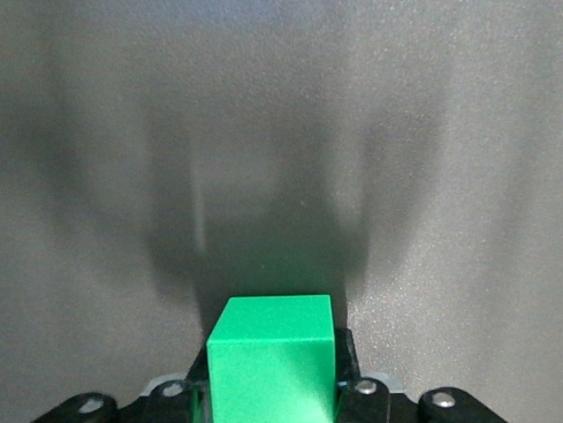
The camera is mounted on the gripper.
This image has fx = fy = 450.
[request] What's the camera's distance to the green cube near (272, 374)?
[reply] About 121 mm
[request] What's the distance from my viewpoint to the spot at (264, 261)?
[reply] About 157 mm
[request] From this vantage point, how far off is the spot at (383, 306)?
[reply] About 160 mm
